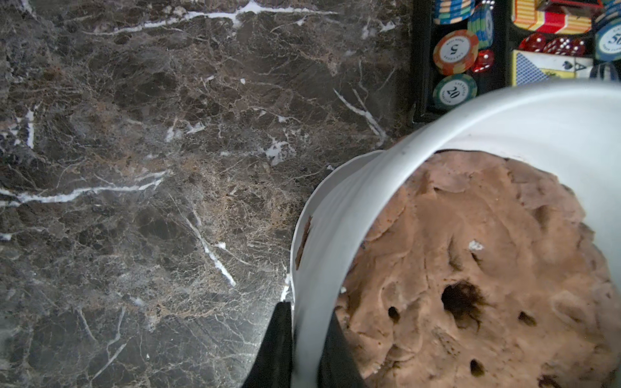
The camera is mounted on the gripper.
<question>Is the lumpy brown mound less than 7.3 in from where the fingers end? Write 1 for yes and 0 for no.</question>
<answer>1</answer>
